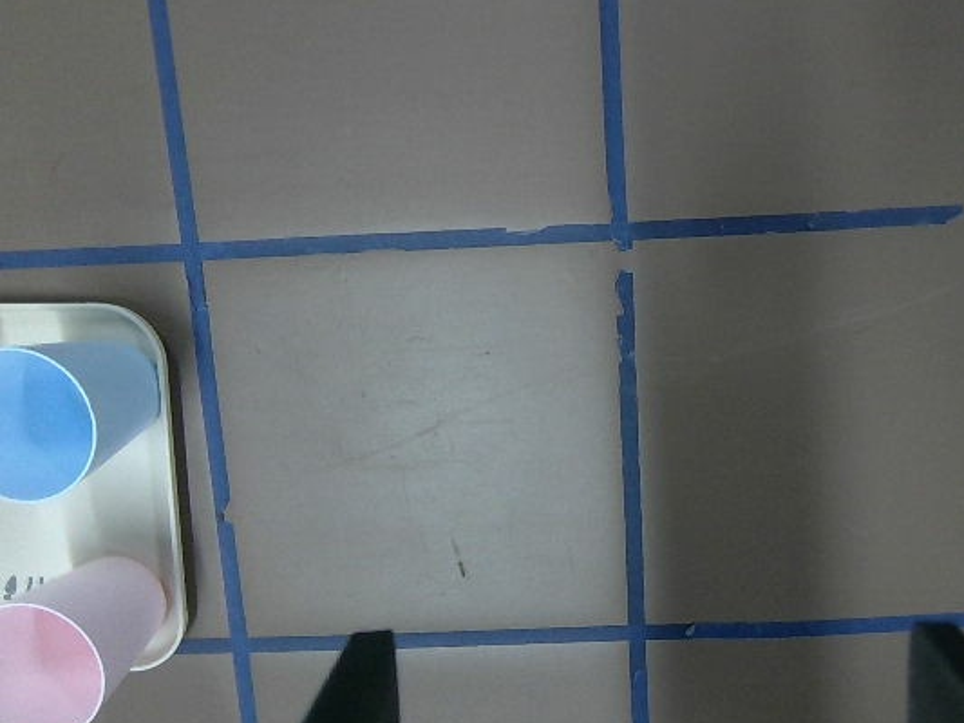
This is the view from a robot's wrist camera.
### How far ahead of the fingertips, along the approach axis, is the blue cup @ x=98, y=394 (cm)?
approx. 24.9 cm

### Measure the sideways offset of the blue cup @ x=98, y=394 from the jaws. Answer in cm.
left 25.1 cm

### The blue cup @ x=98, y=394 relative to the end effector axis, up/down, as seen from the wrist camera (cm)?
up 0.4 cm

